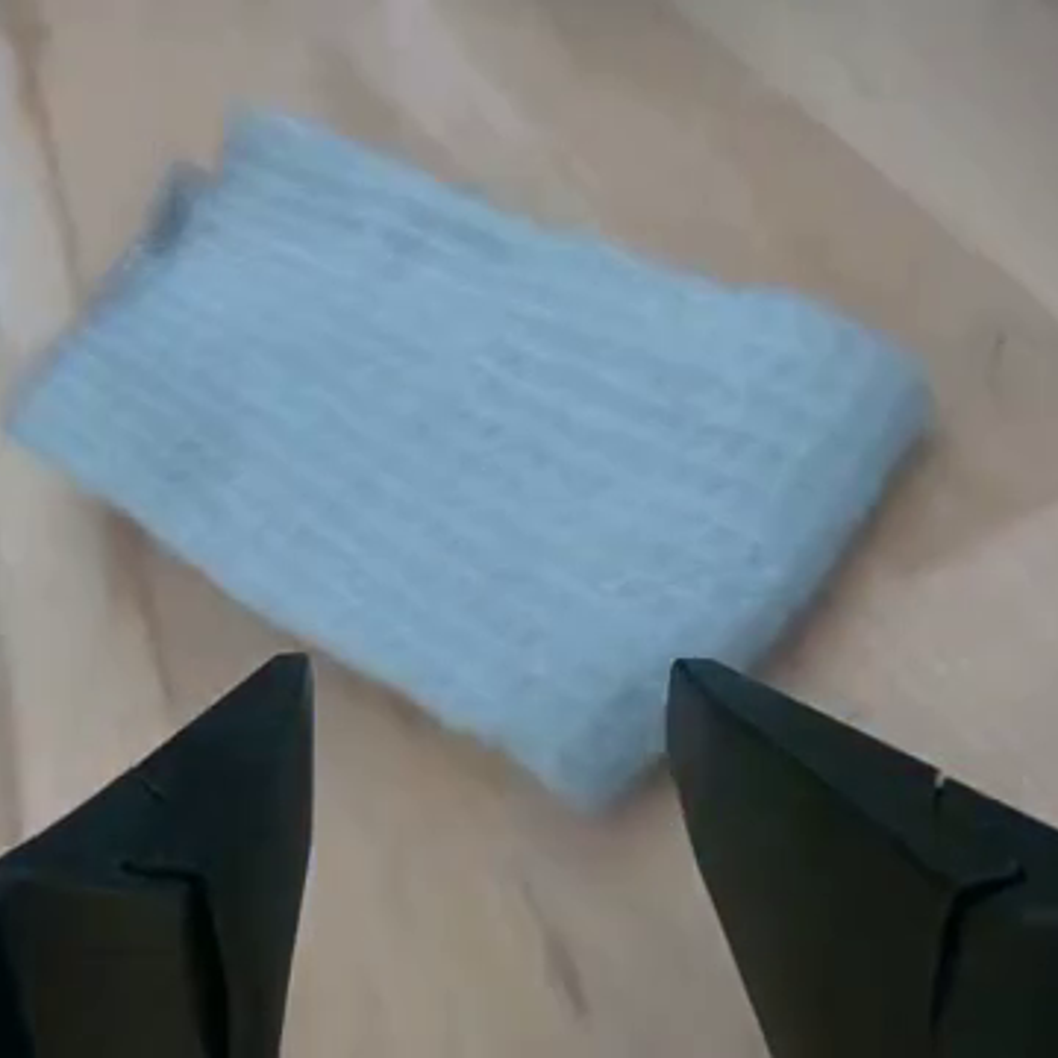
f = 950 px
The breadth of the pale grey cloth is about 105 mm.
